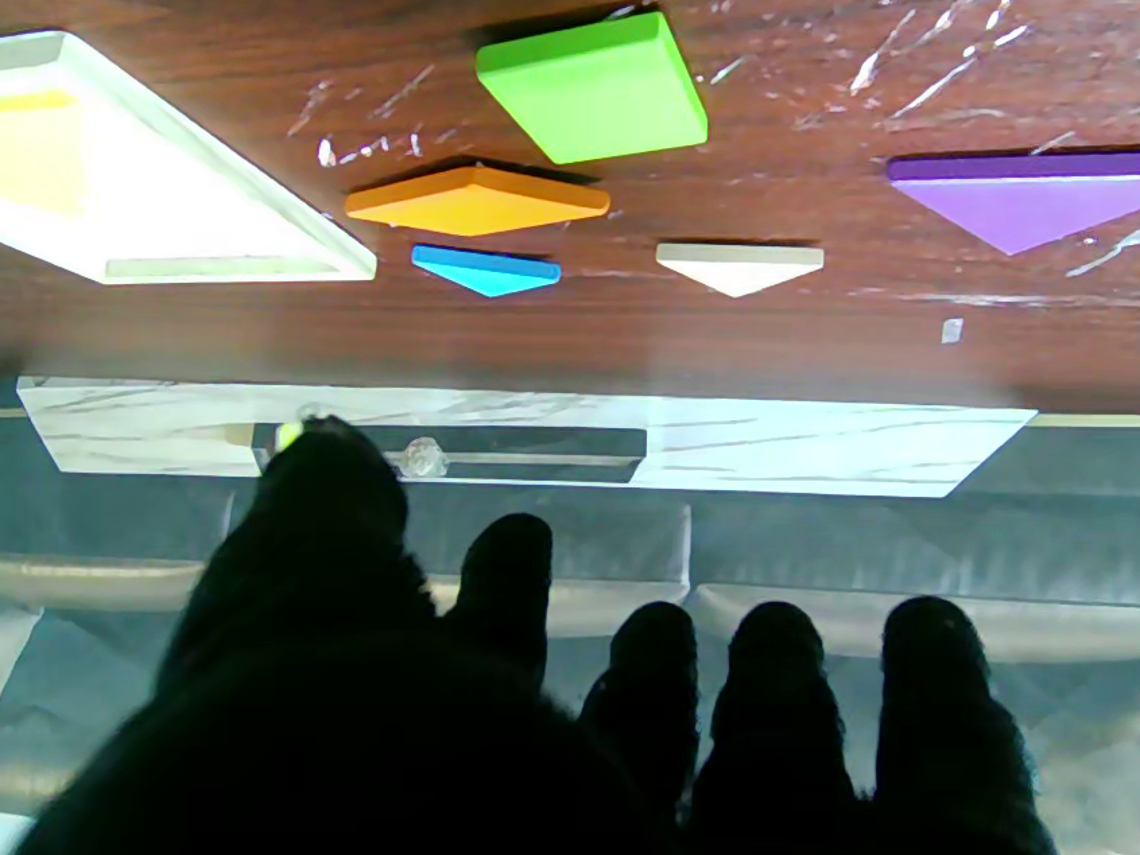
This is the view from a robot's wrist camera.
Sliding the green square over to the blue triangle near (495, 276) would move it in the image in this vertical direction: down.
With the purple triangle near (1022, 198) as the reference, the green square lies to the left in the picture.
Since the blue triangle near (495, 276) won't move, the purple triangle near (1022, 198) must go to the left in the image to meet it.
the green square is the destination; in depth from the camera, the blue triangle near (495, 276) goes closer
